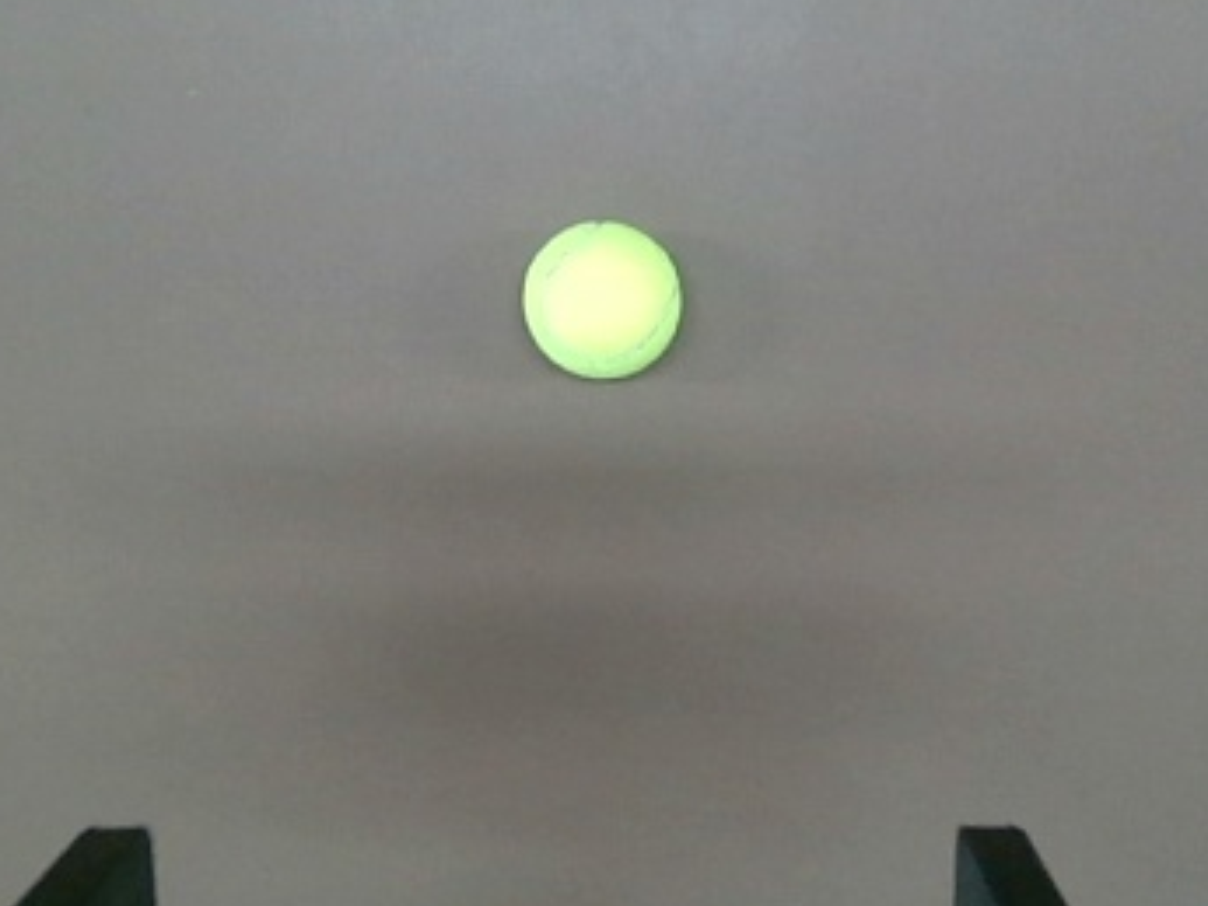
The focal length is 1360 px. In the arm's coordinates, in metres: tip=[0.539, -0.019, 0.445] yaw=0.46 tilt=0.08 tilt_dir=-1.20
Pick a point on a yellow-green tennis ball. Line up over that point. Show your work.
Yellow-green tennis ball: pixel (600, 285)
Going straight down, the gripper lands at: (626, 324)
Offset right in the image ~ -0.011 m
Offset up in the image ~ 0.017 m
Image right, in the arm's axes = (cos(yaw), sin(yaw)) = (cos(0.46), sin(0.46)) = (0.896, 0.444)
Image up, in the arm's axes = (-sin(yaw), cos(yaw)) = (-0.444, 0.896)
Move = offset right * image right + offset up * image up = -0.011 * (0.896, 0.444) + 0.017 * (-0.444, 0.896) = (-0.017, 0.010) m
Goal = tip + move = (0.539, -0.019) + (-0.017, 0.010) = (0.522, -0.009) m
Length of the move = sqrt((-0.017)**2 + 0.010**2) = 0.01972 m
Lined up before the move (within 0.02 m)? 0.01972 < 0.02, so yes
